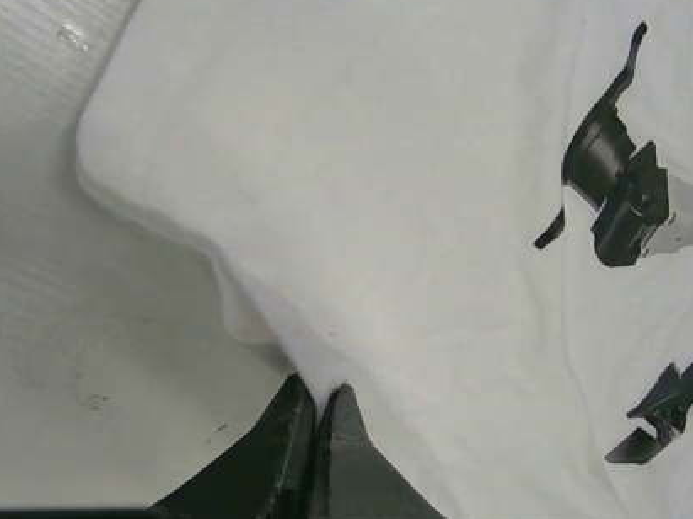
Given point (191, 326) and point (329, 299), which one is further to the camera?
point (329, 299)

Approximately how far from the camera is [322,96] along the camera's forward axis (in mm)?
240

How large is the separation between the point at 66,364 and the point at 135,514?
20.7cm

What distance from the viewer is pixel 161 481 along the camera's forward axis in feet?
0.837

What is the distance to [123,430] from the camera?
24.0cm

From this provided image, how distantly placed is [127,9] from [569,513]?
0.394 m

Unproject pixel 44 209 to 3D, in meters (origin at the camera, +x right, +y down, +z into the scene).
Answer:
(-0.092, -0.015, 0.203)

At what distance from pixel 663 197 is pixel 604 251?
0.048 meters

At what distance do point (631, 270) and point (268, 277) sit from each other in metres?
0.226

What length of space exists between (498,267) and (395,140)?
0.090 metres

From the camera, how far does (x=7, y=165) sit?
195 millimetres

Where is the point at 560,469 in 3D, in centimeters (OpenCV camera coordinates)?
(13.4, 13.1, 40.4)

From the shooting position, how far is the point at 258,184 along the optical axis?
23.7 centimetres

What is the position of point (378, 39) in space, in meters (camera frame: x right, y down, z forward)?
(0.011, -0.078, 0.245)

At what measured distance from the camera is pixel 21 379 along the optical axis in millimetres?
215

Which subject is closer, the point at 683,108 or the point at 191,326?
the point at 191,326

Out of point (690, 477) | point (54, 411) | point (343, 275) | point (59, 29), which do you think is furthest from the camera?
point (690, 477)

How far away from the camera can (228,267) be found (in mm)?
242

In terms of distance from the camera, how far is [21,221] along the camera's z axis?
7.91 inches

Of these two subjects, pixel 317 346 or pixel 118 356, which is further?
pixel 317 346

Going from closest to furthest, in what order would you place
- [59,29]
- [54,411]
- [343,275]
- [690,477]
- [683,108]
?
[59,29]
[54,411]
[343,275]
[683,108]
[690,477]

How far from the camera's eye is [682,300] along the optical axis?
414 millimetres

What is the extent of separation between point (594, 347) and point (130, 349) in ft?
0.871
